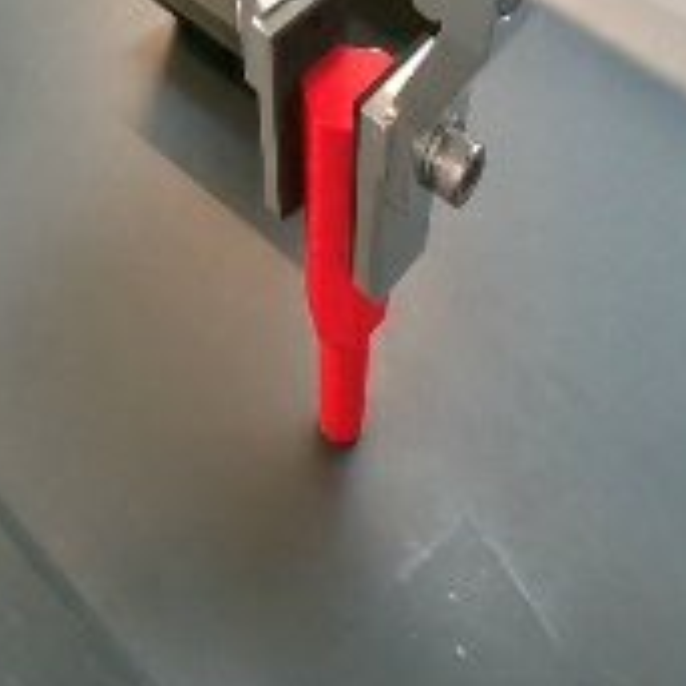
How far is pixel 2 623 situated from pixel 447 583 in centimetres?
12.5

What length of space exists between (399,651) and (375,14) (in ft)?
0.696

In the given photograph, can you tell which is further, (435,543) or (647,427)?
(647,427)

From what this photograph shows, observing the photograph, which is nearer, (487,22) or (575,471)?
(487,22)

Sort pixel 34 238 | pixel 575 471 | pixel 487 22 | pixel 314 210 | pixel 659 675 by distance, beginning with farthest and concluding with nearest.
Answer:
pixel 34 238 > pixel 575 471 > pixel 659 675 > pixel 314 210 > pixel 487 22

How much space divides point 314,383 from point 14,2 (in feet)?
0.720

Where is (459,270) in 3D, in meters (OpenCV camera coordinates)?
(0.044, -0.021, 0.243)

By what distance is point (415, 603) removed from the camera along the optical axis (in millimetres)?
189

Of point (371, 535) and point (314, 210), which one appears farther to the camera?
point (371, 535)

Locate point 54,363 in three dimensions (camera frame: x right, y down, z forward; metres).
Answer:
(-0.102, 0.005, 0.216)

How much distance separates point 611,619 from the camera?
7.49 inches

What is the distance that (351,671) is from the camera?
17.9 centimetres

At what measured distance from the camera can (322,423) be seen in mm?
205

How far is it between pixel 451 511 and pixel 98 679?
0.110 metres

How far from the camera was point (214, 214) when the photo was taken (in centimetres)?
24.8

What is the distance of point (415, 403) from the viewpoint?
218 mm

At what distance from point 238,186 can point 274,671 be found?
144 mm

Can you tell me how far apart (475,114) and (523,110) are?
22 mm

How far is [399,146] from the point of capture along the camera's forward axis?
4.71 inches

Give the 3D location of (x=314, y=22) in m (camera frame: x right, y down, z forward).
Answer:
(-0.006, -0.051, 0.133)

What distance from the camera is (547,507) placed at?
0.204 metres

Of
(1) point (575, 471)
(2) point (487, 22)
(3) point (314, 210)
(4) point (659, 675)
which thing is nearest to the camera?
(2) point (487, 22)

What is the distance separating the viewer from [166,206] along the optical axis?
249 mm
